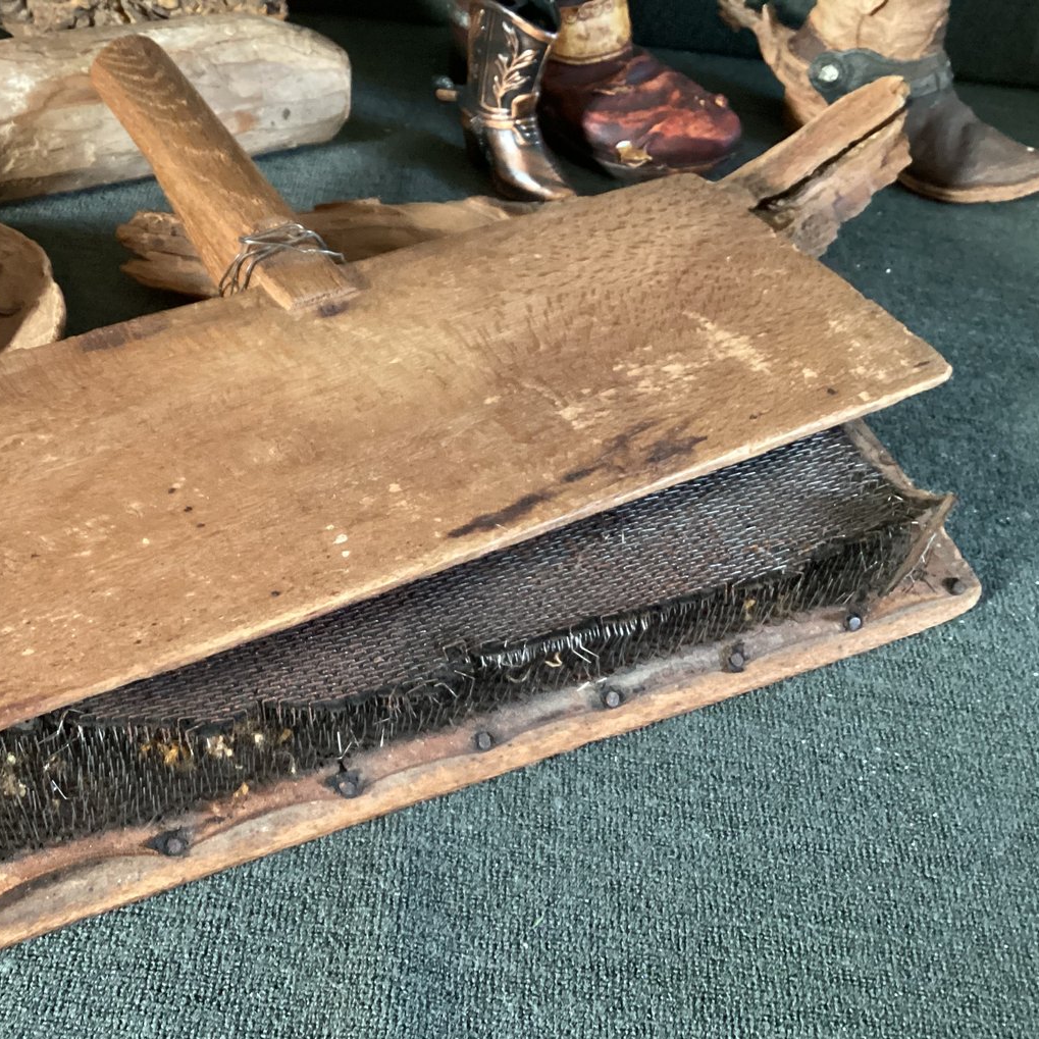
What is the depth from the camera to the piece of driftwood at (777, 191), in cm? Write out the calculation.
Opposite edges: (144, 285), (908, 146)
Actual size across the line of sight ≈ 22.6 cm
Size in pixels = √((908 - 144)² + (285 - 146)²) = 777 px
Focal length ≈ 1380 px
Distance = focal length · actual size / size in pixels = 1380 · 22.6 / 777 = 40.1 cm
